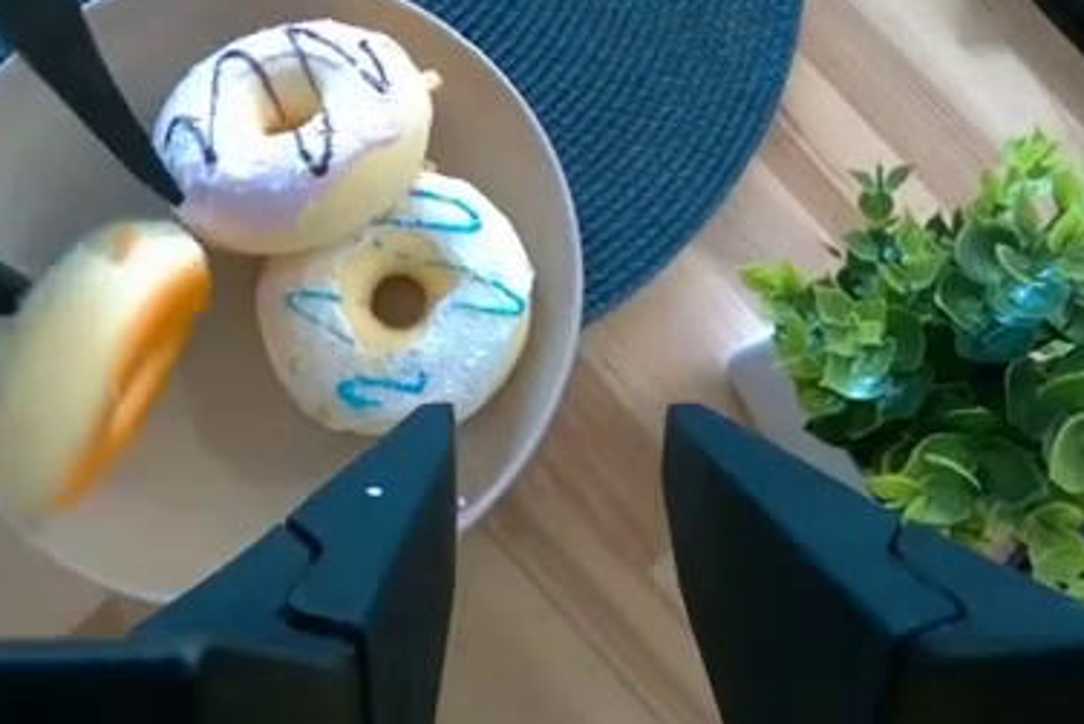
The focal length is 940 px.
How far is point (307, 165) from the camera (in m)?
0.257
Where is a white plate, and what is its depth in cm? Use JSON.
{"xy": [514, 408], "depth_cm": 29.1}
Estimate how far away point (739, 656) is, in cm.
8.4
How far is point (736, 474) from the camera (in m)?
0.084
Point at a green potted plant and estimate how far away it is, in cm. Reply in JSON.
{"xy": [1019, 362], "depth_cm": 21.0}
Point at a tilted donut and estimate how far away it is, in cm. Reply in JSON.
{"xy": [82, 362], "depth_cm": 22.0}
